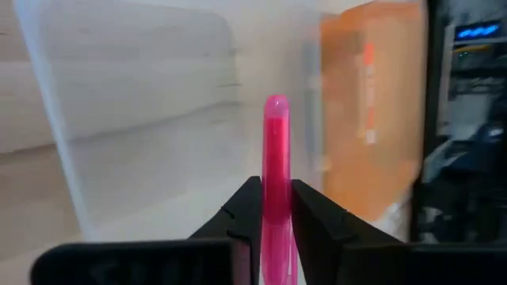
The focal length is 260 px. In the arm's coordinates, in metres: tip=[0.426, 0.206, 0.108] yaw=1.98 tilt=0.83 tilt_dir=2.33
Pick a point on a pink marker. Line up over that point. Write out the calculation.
Pink marker: pixel (276, 171)
Going straight down, the gripper lands at: (178, 166)
Offset right in the image ≈ -0.010 m, ignoring height (the point only appears right of the landing spot because of the viewpoint)
Offset up in the image ≈ 0.010 m
Image right, in the arm's axes = (cos(yaw), sin(yaw)) = (cos(1.98), sin(1.98)) = (-0.398, 0.917)
Image up, in the arm's axes = (-sin(yaw), cos(yaw)) = (-0.917, -0.398)
Move = offset right · image right + offset up · image up = -0.010 · (-0.398, 0.917) + 0.010 · (-0.917, -0.398) = (-0.005, -0.013) m
Goal = tip + move = (0.426, 0.206) + (-0.005, -0.013) = (0.421, 0.193) m
Length of the move = √((-0.005)² + (-0.013)²) = 0.014 m
Already lined up (within 0.02 m)? 0.014 < 0.02, so yes
